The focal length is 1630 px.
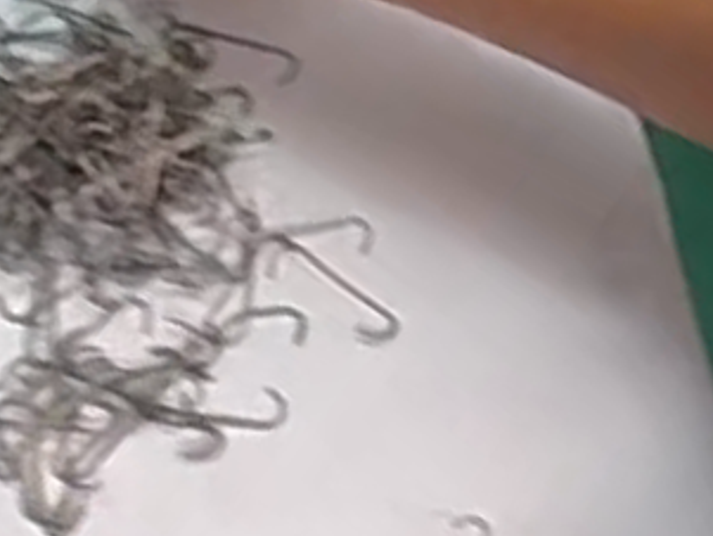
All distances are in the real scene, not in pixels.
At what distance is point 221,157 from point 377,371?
76mm

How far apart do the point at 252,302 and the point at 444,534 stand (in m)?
0.08

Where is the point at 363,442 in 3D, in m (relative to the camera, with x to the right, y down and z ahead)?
(0.002, 0.045, 0.422)

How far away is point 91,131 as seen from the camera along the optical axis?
44.6 centimetres

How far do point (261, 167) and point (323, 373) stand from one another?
6.3cm

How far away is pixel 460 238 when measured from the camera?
0.44 meters

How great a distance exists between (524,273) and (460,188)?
0.101ft

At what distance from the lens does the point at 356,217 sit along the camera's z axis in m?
0.45

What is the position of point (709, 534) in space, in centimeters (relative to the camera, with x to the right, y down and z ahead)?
(8.8, 6.6, 40.0)

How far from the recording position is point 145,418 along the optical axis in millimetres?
429

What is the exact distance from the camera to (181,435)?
1.398 feet

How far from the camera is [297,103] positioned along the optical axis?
1.522 feet

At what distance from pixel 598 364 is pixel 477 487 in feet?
0.15

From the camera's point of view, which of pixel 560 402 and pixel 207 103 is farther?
pixel 207 103

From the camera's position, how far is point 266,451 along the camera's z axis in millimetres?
424

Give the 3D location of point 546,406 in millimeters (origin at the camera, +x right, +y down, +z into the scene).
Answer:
(49, 36, 419)

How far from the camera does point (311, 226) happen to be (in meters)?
0.45

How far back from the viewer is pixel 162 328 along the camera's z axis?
1.439ft

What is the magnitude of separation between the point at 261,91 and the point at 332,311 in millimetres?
73

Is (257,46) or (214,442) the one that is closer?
(214,442)

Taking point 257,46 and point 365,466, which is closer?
point 365,466
